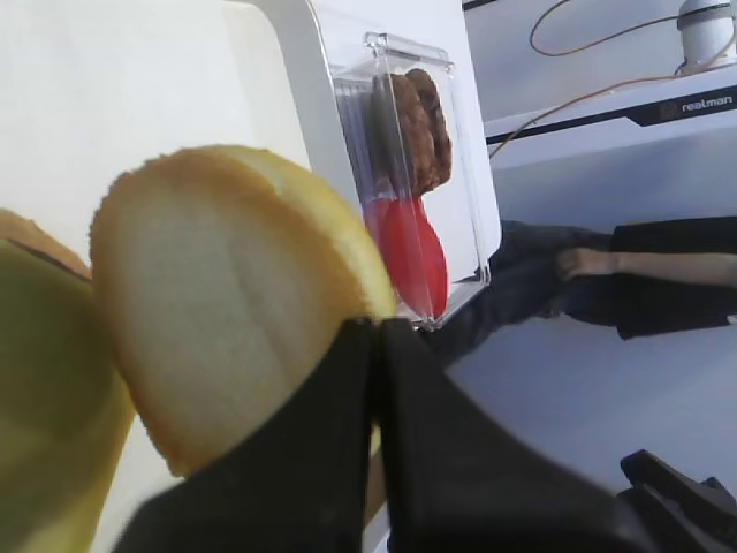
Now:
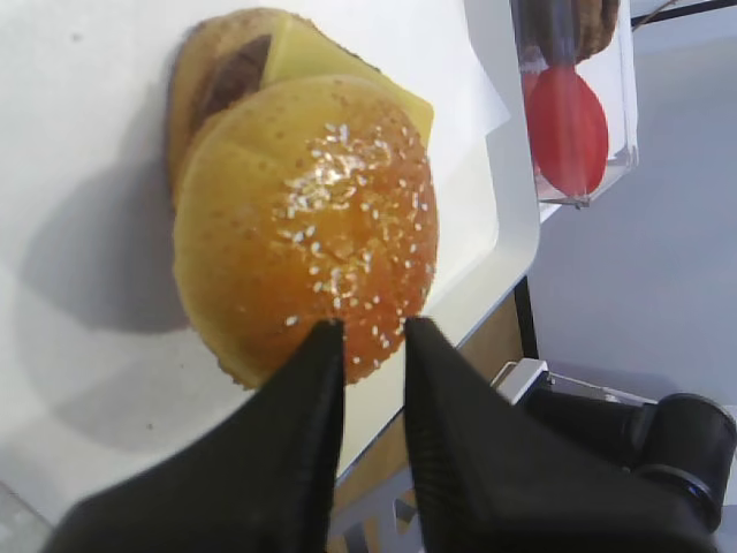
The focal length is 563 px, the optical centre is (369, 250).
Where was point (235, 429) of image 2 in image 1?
on the gripper
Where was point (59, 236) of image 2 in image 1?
out of view
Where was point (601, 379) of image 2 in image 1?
hidden
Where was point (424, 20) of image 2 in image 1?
hidden
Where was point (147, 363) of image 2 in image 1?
out of view
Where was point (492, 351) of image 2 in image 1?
hidden
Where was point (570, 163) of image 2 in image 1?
[418, 288]
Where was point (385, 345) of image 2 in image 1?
hidden
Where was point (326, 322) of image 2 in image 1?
on the gripper
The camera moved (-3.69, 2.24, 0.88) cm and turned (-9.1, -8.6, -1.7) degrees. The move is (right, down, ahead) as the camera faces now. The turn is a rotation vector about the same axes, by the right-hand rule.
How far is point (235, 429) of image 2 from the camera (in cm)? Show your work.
Same point in image 1: it moves with the camera, so can't triangulate
Estimated depth ≈ 7.5 cm
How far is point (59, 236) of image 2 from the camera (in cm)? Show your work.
Same point in image 1: out of view, so can't triangulate
Estimated depth ≈ 15.1 cm
